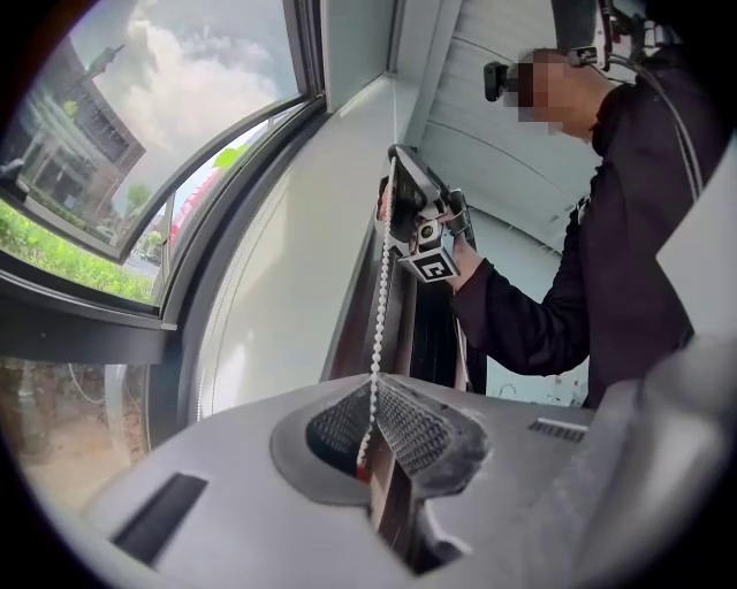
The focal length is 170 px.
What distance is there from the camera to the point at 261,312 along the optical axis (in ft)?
0.859

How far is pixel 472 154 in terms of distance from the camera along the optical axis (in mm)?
1159

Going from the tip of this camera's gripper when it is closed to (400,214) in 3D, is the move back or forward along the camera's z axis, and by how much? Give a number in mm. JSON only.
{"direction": "forward", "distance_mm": 118}

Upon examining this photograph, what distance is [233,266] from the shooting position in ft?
0.911

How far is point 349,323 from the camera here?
0.935ft

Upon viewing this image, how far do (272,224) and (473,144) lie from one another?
175.5cm

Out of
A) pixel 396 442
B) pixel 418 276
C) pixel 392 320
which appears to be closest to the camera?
pixel 396 442

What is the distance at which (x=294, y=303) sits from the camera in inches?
10.63

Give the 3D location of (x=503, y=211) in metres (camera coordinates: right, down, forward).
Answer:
(1.453, -0.890, 1.495)

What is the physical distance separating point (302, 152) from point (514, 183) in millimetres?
1910

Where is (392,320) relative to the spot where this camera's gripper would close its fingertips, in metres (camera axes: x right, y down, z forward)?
(0.036, -0.001, 0.218)

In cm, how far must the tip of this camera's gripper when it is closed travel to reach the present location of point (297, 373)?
19.1

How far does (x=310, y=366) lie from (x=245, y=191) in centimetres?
36.4

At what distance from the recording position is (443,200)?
214 millimetres

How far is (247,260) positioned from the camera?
0.283 m

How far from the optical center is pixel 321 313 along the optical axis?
0.882 ft

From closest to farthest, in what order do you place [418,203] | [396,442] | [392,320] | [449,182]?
[396,442] → [418,203] → [392,320] → [449,182]

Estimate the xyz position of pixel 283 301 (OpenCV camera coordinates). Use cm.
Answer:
(-14.1, 1.4, 26.9)

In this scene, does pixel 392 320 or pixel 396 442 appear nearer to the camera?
pixel 396 442

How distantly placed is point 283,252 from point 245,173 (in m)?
0.202

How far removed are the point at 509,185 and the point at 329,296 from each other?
2.024 metres

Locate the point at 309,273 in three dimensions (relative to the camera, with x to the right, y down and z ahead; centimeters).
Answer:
(-10.2, -3.4, 28.6)

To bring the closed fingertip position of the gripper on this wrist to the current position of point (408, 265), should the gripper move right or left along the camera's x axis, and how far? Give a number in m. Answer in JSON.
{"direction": "right", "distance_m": 0.050}

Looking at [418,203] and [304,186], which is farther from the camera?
[304,186]

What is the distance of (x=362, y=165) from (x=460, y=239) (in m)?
0.296

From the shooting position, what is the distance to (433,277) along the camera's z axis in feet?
0.835

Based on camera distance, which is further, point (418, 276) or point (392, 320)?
point (392, 320)
